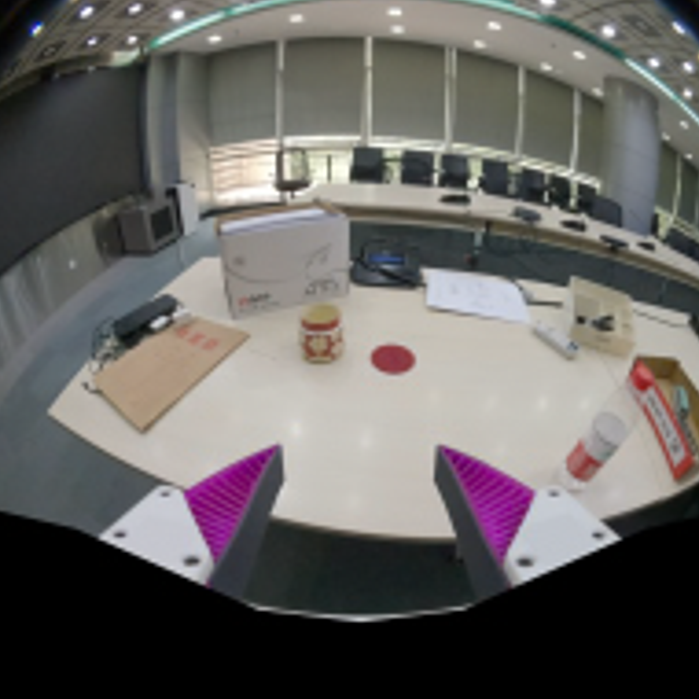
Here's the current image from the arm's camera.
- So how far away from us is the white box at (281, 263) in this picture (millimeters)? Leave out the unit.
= 729
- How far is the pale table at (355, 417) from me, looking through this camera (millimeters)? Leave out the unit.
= 532
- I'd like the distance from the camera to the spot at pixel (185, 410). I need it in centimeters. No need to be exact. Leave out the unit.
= 53
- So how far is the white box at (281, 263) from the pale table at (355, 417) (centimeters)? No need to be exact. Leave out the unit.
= 41
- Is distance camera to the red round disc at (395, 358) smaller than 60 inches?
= Yes.
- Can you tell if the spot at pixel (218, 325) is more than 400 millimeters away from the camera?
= Yes.
